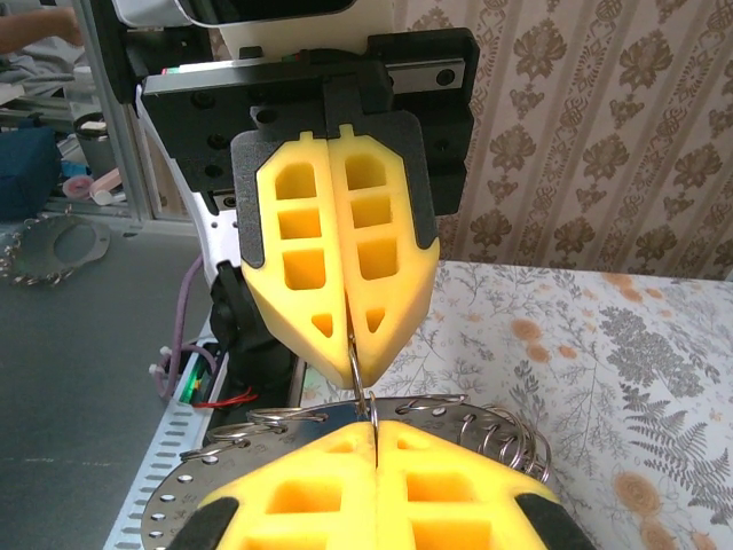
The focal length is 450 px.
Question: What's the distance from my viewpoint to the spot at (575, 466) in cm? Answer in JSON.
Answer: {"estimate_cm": 42.5}

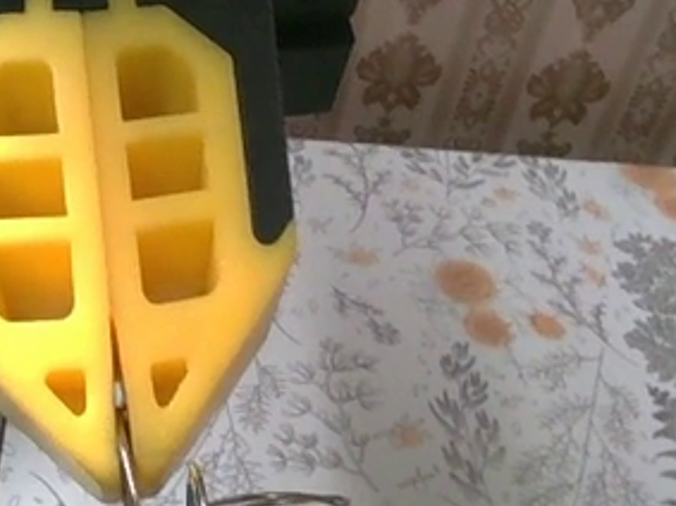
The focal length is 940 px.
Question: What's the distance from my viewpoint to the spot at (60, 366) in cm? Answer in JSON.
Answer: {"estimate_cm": 11.4}

